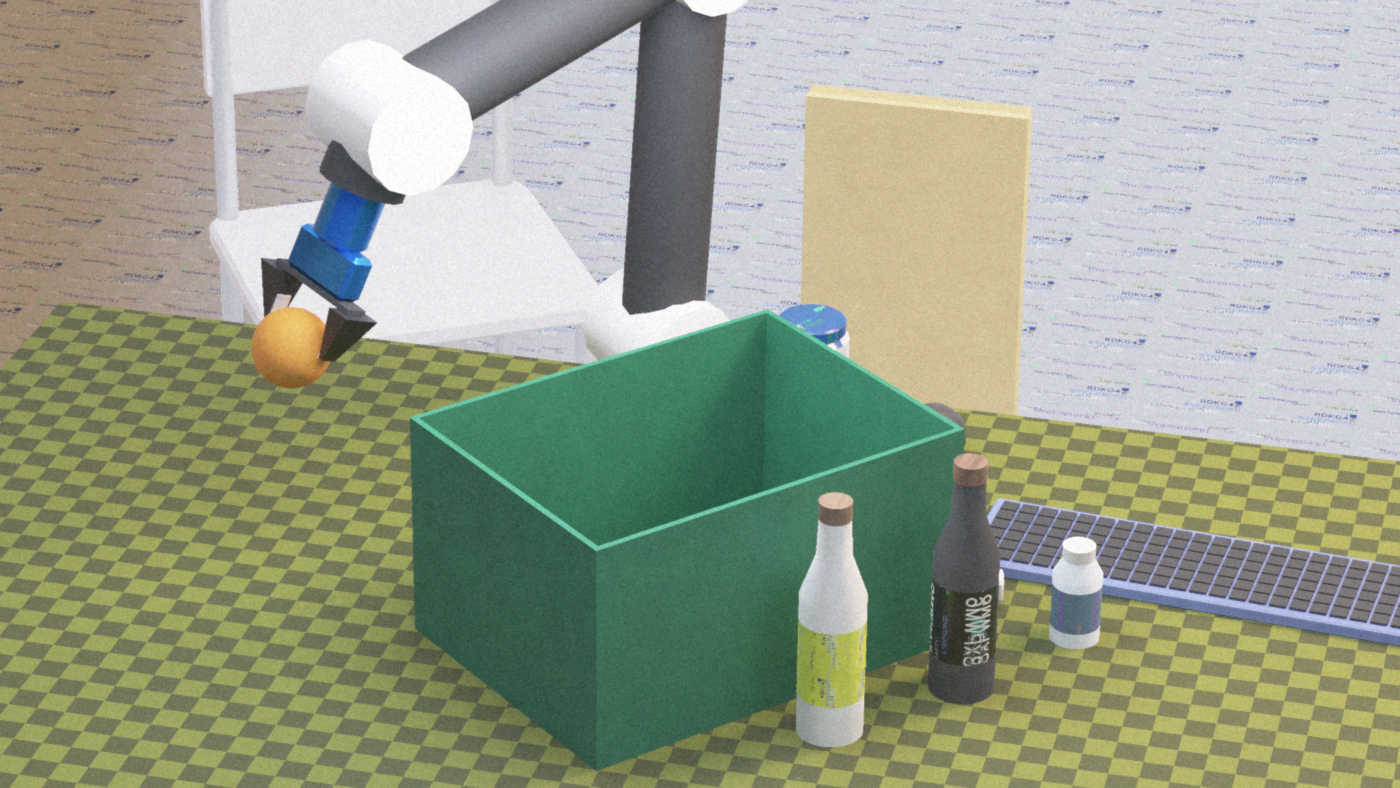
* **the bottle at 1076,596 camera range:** 12.6 ft
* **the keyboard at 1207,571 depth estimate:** 13.0 ft
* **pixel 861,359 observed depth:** 18.3 ft
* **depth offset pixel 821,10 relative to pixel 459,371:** 10.3 ft
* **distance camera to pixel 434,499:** 12.4 ft
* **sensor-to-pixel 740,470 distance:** 13.2 ft
